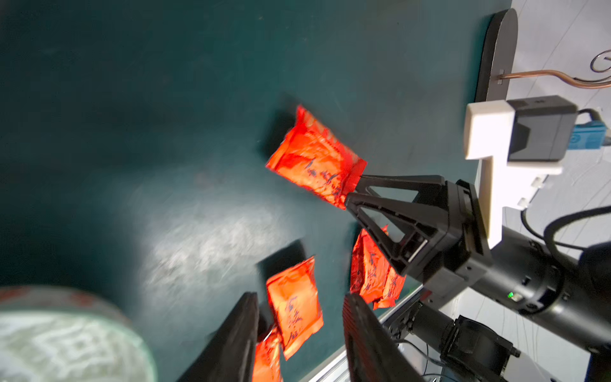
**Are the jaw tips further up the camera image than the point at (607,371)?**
Yes

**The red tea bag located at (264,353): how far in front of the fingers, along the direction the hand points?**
Around 4.6 cm

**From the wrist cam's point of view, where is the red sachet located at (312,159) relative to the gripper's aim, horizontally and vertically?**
Right: 0.9 cm and up: 2.6 cm

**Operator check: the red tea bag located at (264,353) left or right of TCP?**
Left

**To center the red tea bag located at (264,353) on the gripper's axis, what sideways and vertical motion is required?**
Left: 3.4 cm and down: 12.6 cm

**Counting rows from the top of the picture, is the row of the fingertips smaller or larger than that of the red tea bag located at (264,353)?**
Smaller

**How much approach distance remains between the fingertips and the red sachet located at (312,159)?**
Around 10.4 cm

